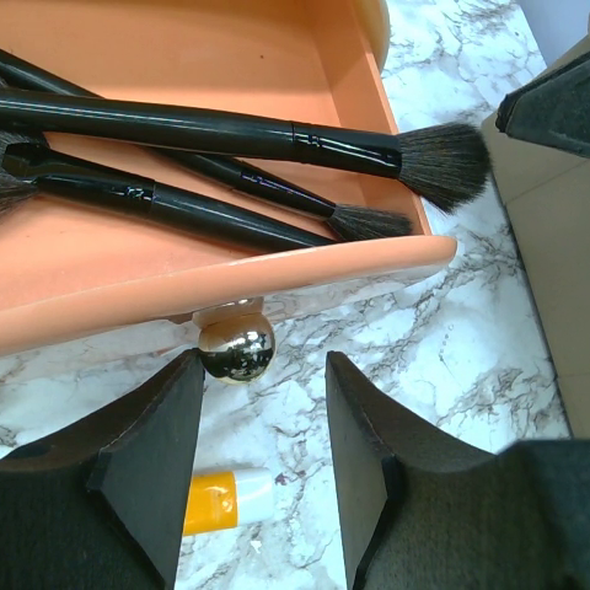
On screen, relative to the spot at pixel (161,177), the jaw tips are lower.
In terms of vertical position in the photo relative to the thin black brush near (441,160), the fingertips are further down.
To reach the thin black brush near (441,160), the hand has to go right.
